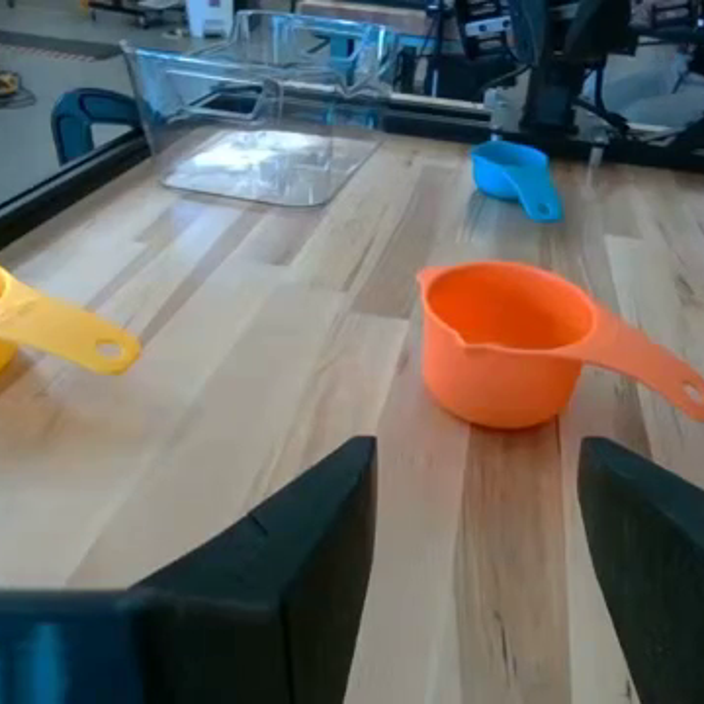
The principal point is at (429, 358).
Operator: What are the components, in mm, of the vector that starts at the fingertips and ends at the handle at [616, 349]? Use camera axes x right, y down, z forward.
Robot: (74, -23, 174)
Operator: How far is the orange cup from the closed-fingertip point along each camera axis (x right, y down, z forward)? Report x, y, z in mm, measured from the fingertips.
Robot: (38, -37, 234)
